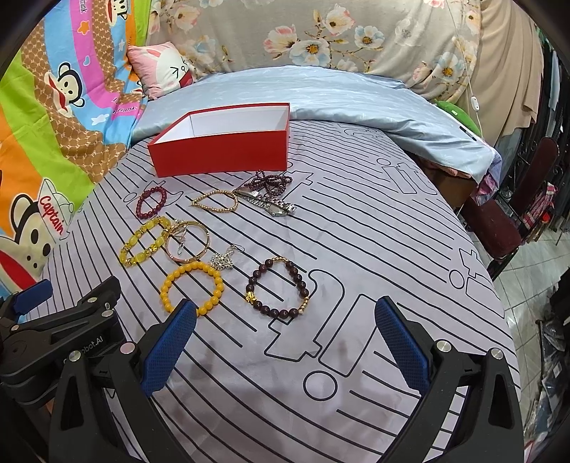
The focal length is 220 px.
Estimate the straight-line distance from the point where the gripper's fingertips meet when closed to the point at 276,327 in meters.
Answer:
0.058

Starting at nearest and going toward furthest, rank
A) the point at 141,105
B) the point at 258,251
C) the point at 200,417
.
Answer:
the point at 200,417 → the point at 258,251 → the point at 141,105

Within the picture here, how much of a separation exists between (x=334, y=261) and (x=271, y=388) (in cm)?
13.4

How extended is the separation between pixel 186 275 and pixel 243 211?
0.347 ft

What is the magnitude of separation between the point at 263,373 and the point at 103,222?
32.1 centimetres

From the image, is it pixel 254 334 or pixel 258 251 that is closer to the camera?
pixel 254 334

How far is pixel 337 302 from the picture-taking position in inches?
7.39

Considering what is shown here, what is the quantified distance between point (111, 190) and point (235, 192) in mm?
267

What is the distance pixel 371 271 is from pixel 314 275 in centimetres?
5.8

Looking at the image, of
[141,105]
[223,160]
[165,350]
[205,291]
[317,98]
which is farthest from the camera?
[141,105]

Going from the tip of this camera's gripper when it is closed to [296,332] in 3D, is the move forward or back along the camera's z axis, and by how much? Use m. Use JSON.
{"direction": "forward", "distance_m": 0.041}

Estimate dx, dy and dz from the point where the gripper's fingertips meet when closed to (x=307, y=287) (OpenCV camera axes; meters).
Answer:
(0.018, 0.008, 0.070)

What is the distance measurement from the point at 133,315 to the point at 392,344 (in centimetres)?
22.2

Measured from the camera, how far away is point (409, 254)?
8.64 inches

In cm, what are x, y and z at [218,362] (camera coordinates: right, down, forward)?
(-5.4, 9.8, 15.1)

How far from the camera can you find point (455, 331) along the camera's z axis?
0.157m

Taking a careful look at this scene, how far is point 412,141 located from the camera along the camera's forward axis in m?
0.483

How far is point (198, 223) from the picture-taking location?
0.833 ft

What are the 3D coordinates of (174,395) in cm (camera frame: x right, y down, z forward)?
(-9.0, 12.5, 12.8)

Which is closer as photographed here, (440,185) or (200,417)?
(200,417)

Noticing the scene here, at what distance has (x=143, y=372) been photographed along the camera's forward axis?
5.6 cm

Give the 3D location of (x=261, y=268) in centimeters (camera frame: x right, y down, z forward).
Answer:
(-2.3, 2.7, 20.9)

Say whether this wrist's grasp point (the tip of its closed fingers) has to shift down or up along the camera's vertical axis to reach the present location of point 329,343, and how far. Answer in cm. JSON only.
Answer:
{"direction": "down", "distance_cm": 4.8}

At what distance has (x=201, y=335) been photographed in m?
0.166

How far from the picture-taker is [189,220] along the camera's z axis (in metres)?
0.260

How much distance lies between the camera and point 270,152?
0.302 meters

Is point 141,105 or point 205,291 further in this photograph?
point 141,105
